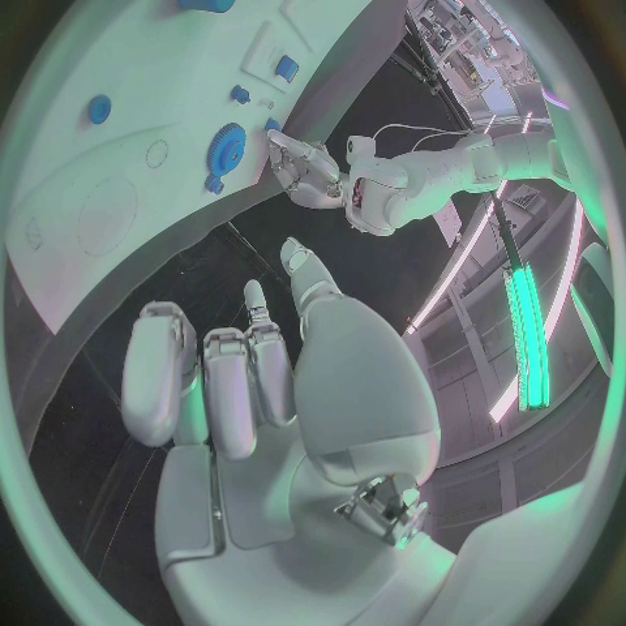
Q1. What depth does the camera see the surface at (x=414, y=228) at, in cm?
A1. 97.1 centimetres

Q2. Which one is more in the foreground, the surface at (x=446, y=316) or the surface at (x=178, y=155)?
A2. the surface at (x=178, y=155)

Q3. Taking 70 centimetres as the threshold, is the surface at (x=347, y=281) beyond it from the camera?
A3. yes

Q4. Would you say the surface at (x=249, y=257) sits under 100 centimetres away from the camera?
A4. yes

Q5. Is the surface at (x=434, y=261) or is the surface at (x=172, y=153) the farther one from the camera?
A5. the surface at (x=434, y=261)

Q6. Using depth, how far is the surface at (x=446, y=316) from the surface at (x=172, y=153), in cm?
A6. 343.9 centimetres

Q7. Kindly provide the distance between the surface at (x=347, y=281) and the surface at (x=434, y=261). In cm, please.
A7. 67.2 centimetres

